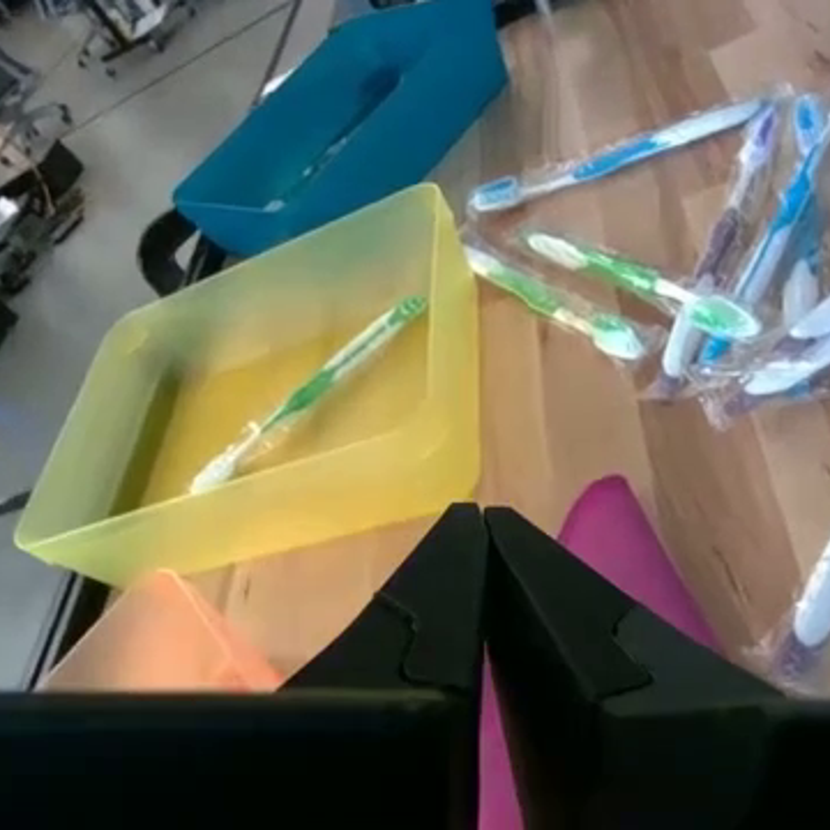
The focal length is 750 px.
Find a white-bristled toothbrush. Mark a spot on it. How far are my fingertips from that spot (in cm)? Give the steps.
Where the fingertips would meet: at (491, 552), depth ≈ 11.0 cm
White-bristled toothbrush: at (501, 194), depth ≈ 49.9 cm
Ahead = object depth - fingertip depth = 49.9 - 11.0 = 38.9 cm
Right of the fingertips ≈ 4.3 cm
Down from the fingertips ≈ -17.1 cm
Total distance = √(ahead² + right² + down²) = √(38.9² + 4.3² + (-17.1)²) = 42.7 cm
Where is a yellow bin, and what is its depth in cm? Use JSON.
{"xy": [204, 358], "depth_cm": 54.3}
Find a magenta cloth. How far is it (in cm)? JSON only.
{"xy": [609, 538], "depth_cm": 29.8}
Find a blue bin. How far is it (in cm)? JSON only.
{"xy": [317, 134], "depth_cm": 72.5}
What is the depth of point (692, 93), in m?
0.489
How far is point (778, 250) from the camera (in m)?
0.349
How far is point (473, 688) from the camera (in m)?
0.061
